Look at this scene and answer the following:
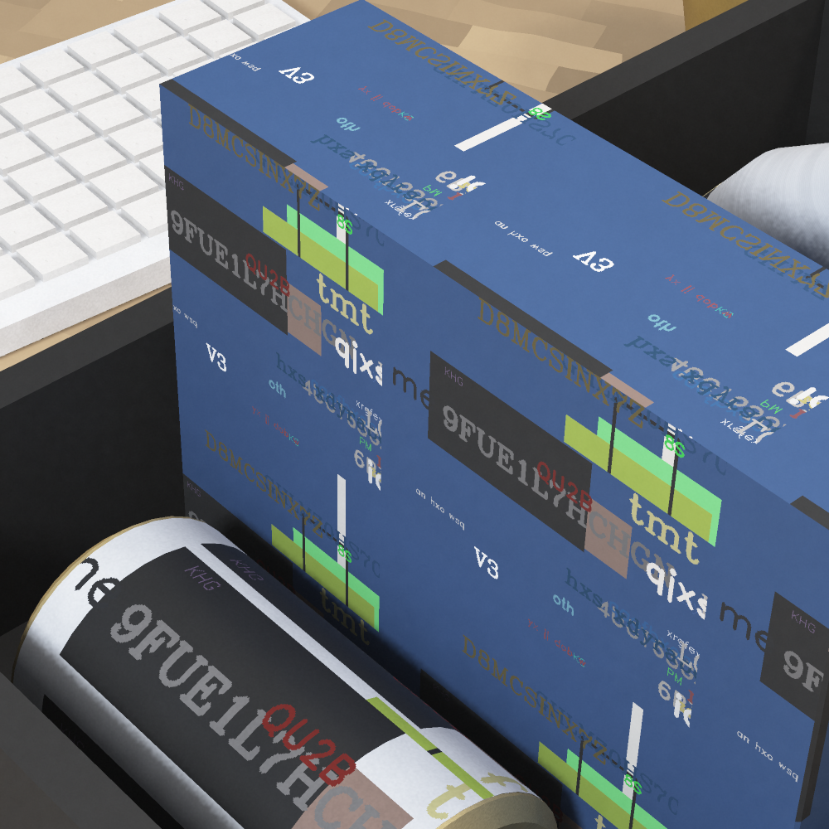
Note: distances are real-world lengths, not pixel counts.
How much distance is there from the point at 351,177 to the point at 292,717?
0.115 meters

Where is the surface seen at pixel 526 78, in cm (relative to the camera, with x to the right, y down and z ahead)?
(4.0, -12.0, 80.2)

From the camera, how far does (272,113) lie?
49.0 cm

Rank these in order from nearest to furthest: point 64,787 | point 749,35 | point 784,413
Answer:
1. point 784,413
2. point 64,787
3. point 749,35

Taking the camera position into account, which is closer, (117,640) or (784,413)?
(784,413)

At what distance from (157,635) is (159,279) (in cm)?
22.5

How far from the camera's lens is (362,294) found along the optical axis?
47.1cm

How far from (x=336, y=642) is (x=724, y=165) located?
0.271m

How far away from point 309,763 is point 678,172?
0.290 meters

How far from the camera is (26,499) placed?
0.566 meters

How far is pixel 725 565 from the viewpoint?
41.6cm

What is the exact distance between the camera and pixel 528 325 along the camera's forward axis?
43.3cm

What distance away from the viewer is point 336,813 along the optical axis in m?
0.460

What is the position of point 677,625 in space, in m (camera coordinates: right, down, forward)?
(0.051, 0.041, 0.436)

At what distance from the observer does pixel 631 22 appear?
2.731ft

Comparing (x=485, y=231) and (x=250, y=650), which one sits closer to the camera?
(x=485, y=231)

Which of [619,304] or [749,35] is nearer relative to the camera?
[619,304]

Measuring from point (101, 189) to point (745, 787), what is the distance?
35.3cm

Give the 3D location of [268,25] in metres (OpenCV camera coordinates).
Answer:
(-0.052, -0.138, 0.796)

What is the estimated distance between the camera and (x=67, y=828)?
45.1 cm

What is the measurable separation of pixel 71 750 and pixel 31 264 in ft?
0.845

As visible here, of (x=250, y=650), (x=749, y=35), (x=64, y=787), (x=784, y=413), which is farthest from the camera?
(x=749, y=35)

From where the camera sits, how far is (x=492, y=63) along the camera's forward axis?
810mm
